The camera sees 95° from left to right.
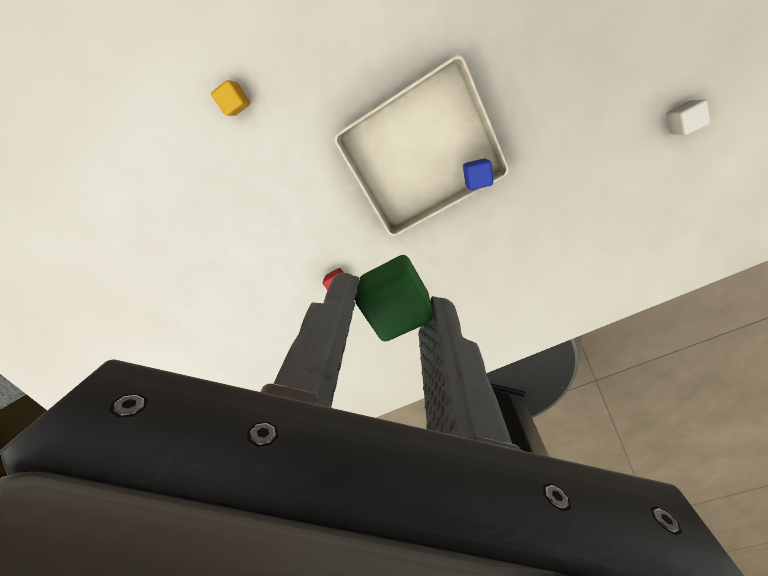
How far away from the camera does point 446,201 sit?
38.4 centimetres

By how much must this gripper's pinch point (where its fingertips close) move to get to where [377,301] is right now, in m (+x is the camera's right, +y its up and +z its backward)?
(-0.005, 0.002, 0.020)

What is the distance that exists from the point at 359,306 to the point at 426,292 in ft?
0.10

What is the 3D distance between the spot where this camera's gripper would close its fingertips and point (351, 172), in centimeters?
27.4

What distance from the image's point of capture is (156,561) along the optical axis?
0.04 meters

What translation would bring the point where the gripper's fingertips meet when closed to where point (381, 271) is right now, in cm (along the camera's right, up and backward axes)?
(-0.4, 1.4, 1.1)

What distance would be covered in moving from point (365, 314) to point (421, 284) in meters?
0.03

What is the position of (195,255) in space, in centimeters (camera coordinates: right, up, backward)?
(-23.6, 4.1, -43.9)

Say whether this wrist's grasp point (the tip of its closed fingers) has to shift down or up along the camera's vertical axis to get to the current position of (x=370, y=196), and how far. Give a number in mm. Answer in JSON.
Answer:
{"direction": "up", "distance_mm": 106}

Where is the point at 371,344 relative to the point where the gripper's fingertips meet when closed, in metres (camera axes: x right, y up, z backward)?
(-0.020, -0.071, -0.336)

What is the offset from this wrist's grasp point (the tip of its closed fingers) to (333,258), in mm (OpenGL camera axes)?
(-65, 44, -281)

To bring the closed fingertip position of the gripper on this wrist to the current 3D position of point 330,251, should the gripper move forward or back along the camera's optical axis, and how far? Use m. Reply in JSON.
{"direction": "forward", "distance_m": 0.277}

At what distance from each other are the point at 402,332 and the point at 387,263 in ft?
0.10

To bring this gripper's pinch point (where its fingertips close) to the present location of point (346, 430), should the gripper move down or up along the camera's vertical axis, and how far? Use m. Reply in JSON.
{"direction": "down", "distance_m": 0.017}

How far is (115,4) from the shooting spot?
1.080 ft

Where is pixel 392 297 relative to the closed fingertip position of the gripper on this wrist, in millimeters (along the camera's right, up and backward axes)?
(1, 4, 21)

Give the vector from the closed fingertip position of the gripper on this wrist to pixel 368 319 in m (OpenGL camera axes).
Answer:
(-0.009, -0.005, 0.016)

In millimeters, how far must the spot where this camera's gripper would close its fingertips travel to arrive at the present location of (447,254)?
288

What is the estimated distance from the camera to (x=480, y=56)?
0.34 metres

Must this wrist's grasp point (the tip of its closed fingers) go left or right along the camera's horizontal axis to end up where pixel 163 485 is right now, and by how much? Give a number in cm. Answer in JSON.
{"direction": "left", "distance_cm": 3.1}
